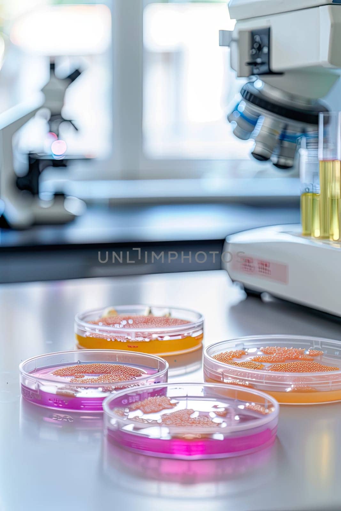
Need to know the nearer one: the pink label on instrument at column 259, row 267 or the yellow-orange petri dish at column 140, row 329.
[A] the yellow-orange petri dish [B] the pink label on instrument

[A]

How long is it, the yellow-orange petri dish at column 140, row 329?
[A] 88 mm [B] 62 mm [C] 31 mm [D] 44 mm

[A]

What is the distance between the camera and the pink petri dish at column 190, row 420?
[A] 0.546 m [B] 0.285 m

[A]

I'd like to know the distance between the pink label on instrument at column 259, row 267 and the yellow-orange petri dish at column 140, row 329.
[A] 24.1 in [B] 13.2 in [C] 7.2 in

[C]

